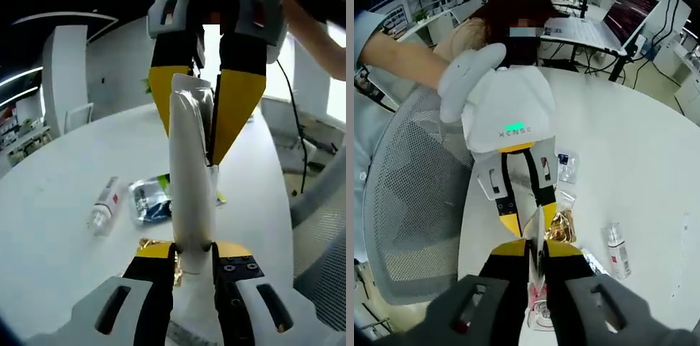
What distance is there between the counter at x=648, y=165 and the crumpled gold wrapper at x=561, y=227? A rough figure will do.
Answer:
28 centimetres
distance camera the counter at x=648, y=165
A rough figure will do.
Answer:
30 centimetres
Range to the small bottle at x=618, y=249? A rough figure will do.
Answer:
22 centimetres
